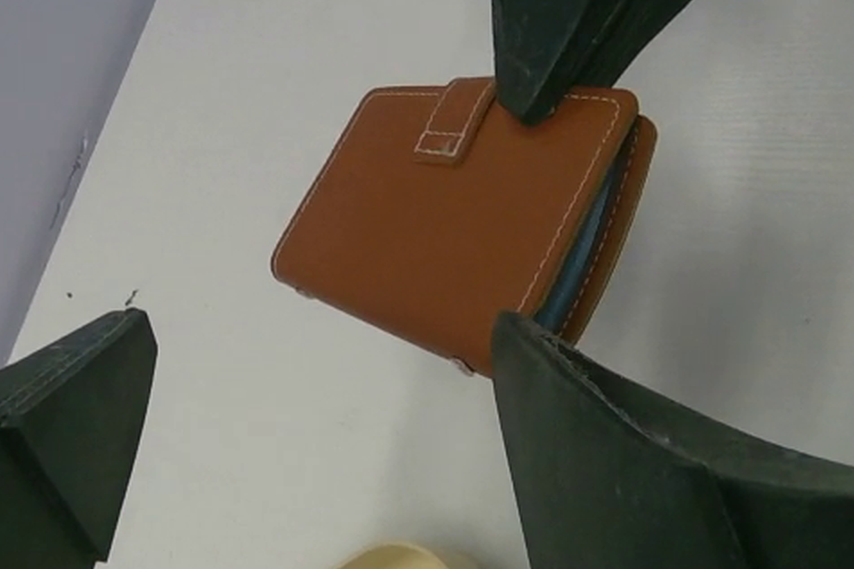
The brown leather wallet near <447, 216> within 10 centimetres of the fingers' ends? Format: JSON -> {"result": true}
